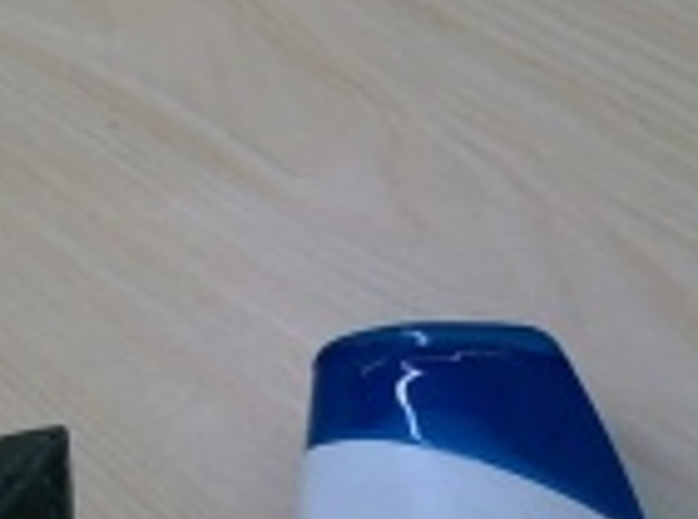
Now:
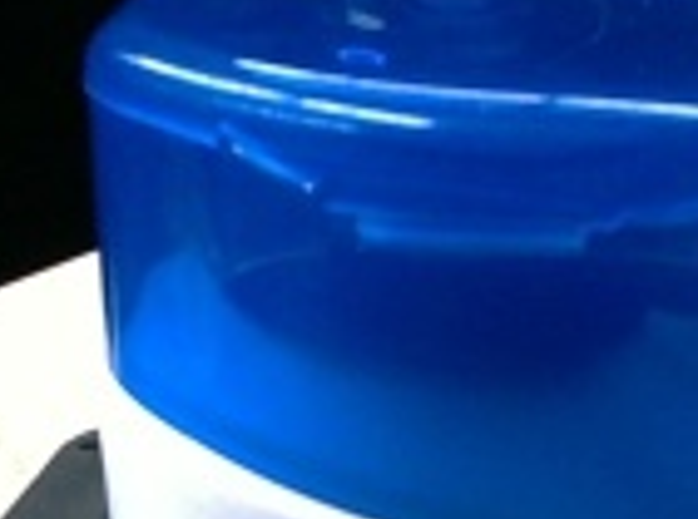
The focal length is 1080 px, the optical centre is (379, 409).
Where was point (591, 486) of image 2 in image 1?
moved
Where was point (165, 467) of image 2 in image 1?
moved
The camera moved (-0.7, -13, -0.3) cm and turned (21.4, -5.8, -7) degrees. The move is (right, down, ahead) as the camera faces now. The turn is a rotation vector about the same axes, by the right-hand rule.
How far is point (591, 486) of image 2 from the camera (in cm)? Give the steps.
Match in image 1: it moved, so can't triangulate
Depth ≈ 6.5 cm
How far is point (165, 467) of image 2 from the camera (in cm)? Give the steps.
Match in image 1: it moved, so can't triangulate
Depth ≈ 7.0 cm
